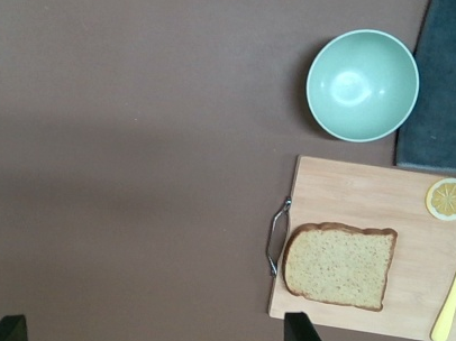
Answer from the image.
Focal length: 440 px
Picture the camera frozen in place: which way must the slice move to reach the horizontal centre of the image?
left
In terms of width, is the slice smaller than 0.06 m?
no
